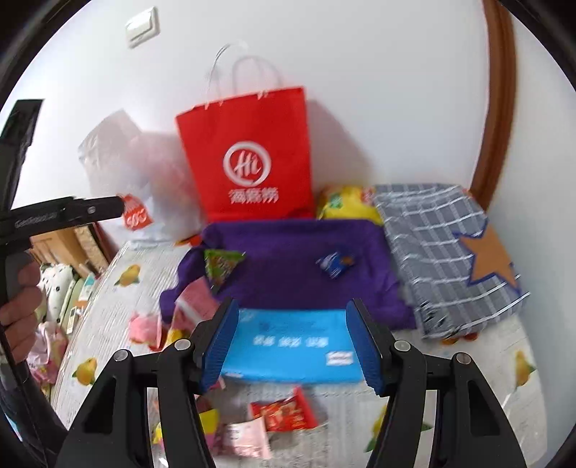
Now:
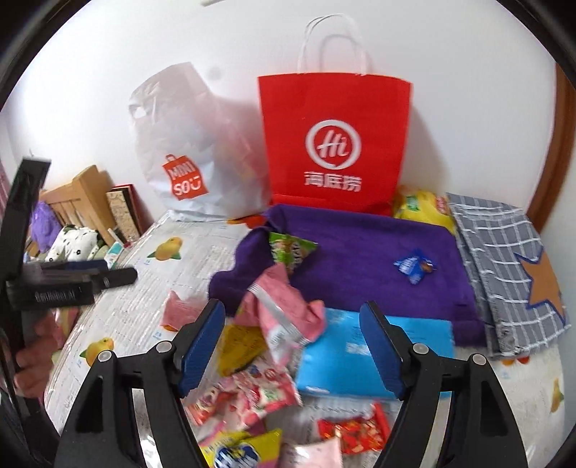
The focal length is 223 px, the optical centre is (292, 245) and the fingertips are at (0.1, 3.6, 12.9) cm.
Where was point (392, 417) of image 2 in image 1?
[317, 400]
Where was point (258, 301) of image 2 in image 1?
[182, 311]
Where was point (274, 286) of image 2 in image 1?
[191, 297]
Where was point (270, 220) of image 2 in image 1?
[205, 239]
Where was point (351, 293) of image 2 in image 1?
[275, 295]
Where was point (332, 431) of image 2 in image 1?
[260, 411]
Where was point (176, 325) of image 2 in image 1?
[140, 338]
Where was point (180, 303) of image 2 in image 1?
[141, 319]
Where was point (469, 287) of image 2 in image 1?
[395, 273]
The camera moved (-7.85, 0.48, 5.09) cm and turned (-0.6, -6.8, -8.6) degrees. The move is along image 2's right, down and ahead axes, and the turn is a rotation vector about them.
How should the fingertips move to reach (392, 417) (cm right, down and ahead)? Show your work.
Same point in image 1: (317, 400)
Lens distortion: too large to triangulate
Depth by eye ~ 16.3 cm
Right of the camera ~ 10.5 cm
Down from the camera ~ 18.2 cm
Offset = (right, down, depth) - fingertips = (10.5, 18.2, 16.3) - (0.1, 3.6, 12.9) = (10.4, 14.6, 3.4) cm
Between the fingers? no
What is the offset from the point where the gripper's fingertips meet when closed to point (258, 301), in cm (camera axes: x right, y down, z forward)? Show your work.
Same point in image 1: (182, 311)
Lens distortion: too large to triangulate
Depth by eye ~ 19.1 cm
Right of the camera ~ -3.0 cm
Down from the camera ~ 5.0 cm
Offset = (right, down, depth) - fingertips = (-3.0, 5.0, 19.1) - (0.1, 3.6, 12.9) = (-3.1, 1.4, 6.2) cm
Between the fingers? no
